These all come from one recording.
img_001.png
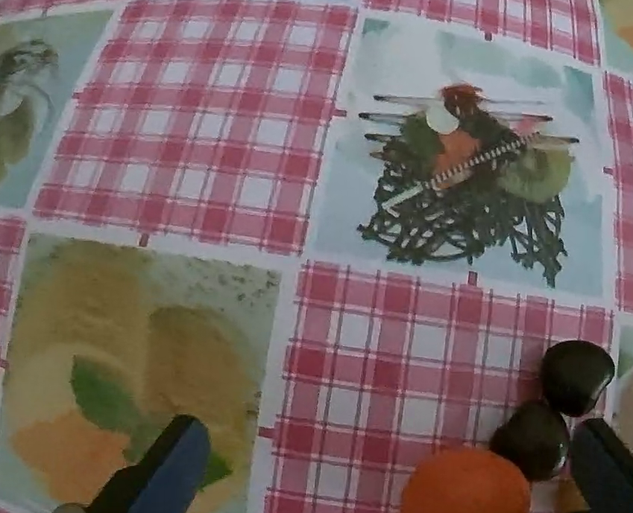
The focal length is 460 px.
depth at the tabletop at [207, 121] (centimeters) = 18
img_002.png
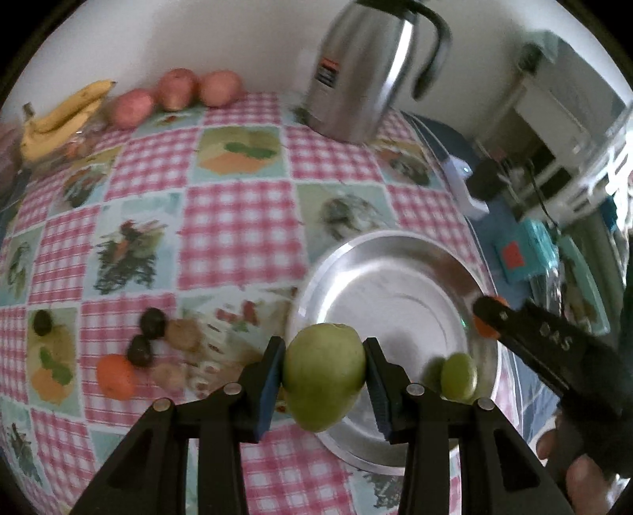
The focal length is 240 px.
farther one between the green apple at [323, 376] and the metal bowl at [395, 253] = metal bowl
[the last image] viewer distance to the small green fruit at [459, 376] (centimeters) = 19
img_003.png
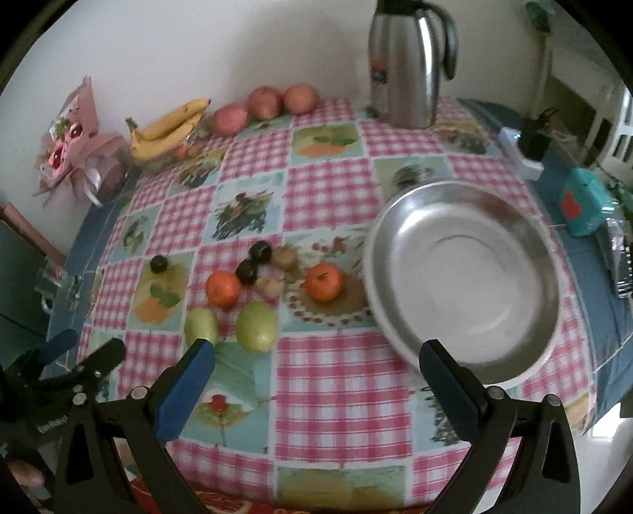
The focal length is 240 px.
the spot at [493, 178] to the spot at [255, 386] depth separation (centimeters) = 6
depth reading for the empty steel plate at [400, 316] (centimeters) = 22
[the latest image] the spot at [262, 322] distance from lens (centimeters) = 21
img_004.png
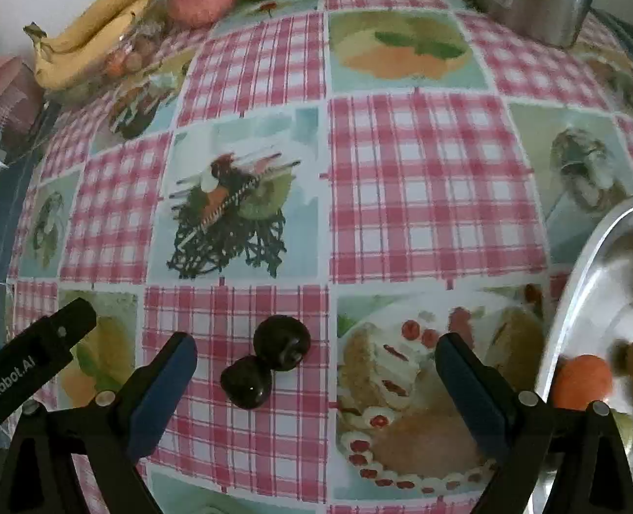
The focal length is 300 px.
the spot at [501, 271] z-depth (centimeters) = 13
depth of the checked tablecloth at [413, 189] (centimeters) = 15
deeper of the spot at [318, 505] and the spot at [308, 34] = spot at [308, 34]
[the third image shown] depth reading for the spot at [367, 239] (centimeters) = 23
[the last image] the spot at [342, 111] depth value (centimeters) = 18
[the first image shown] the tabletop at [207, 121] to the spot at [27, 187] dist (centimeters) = 9
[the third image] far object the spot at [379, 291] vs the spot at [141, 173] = spot at [141, 173]
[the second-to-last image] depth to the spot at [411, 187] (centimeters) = 25
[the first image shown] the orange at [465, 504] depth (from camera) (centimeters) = 11
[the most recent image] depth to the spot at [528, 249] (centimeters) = 13
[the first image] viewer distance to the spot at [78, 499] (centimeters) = 14
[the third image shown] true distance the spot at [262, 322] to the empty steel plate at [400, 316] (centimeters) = 13
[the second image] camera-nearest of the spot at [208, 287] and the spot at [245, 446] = spot at [245, 446]
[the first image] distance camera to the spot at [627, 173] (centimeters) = 17
